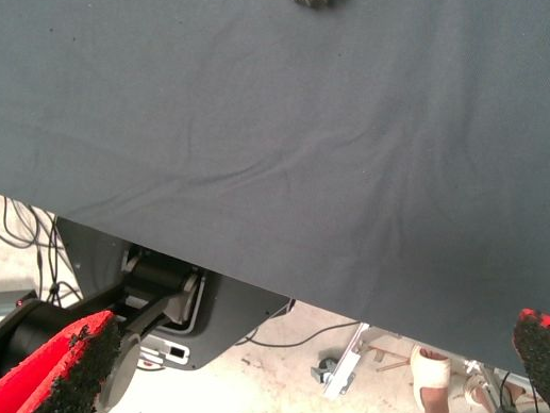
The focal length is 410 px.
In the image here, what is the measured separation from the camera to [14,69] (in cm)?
31.4

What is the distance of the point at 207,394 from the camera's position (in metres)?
1.432

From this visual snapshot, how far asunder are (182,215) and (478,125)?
0.235 meters

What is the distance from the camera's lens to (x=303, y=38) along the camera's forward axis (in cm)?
28.9

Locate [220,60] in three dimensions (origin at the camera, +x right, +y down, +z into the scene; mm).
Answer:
(-39, -105, 298)

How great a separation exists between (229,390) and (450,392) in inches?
29.33

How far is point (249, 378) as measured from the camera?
140.0 centimetres

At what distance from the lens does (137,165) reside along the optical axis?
32.6cm

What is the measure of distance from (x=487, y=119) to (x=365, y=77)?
9.3cm

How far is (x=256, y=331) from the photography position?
4.460ft

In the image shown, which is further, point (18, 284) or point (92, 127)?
point (18, 284)

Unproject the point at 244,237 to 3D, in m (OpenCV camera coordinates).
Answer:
(-0.025, 0.026, 0.333)

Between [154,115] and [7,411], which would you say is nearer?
[7,411]

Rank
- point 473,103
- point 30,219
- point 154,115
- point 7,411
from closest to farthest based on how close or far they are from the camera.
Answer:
point 7,411 → point 473,103 → point 154,115 → point 30,219

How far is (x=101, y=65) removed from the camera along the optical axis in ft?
1.006

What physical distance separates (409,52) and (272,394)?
136.0 centimetres

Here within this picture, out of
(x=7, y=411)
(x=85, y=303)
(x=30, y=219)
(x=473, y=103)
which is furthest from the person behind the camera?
(x=30, y=219)

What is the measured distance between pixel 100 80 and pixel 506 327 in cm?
37.6

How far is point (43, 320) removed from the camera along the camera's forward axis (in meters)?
0.578

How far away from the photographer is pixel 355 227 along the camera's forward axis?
0.320 m

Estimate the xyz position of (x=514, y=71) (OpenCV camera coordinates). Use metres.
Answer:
(0.165, -0.093, 0.278)

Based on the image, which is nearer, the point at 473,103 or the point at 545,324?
the point at 545,324

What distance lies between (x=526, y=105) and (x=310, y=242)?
18.5cm
